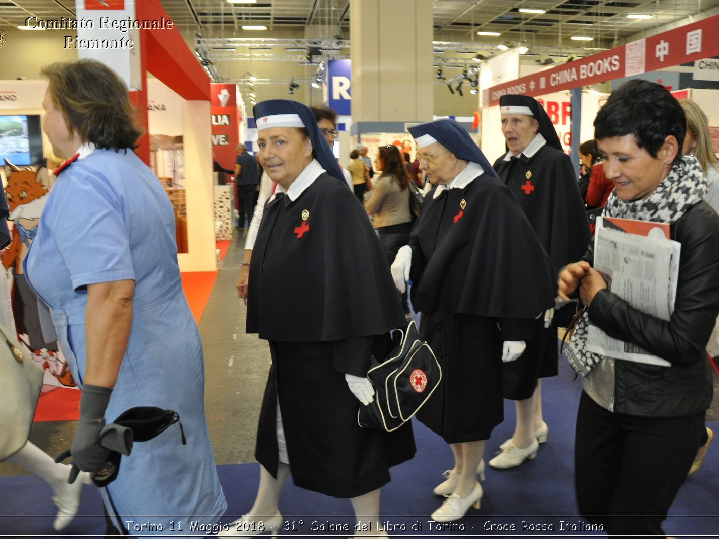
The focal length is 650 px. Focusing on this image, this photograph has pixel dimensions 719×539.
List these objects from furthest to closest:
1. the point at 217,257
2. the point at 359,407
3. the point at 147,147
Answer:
1. the point at 217,257
2. the point at 147,147
3. the point at 359,407

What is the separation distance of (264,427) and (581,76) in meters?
5.76

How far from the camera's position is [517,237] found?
2.66m

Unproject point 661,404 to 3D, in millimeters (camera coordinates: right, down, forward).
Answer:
(804, 361, 1721)

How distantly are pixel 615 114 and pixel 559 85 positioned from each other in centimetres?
626

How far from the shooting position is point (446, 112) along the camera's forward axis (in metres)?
28.7

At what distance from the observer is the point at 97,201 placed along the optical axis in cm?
168

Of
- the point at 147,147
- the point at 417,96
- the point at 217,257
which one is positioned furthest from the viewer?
the point at 417,96

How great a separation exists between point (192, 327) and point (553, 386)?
11.1 feet

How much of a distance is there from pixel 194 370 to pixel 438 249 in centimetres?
119

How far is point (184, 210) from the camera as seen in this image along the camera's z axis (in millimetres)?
9259

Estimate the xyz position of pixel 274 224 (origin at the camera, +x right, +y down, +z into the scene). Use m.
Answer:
(-0.32, -0.17, 2.43)

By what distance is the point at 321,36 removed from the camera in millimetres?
22295

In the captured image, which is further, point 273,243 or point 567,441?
point 567,441

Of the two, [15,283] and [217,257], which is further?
[217,257]

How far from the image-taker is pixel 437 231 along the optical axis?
2.87 meters

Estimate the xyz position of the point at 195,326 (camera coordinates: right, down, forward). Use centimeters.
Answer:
(-52, 18, 205)

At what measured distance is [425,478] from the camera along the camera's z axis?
131 inches

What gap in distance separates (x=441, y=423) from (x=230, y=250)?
1022cm

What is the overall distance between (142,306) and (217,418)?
2578mm

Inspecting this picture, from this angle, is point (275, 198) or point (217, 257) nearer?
point (275, 198)

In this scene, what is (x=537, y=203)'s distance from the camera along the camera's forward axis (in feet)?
11.3

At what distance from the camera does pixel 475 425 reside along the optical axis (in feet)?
9.03
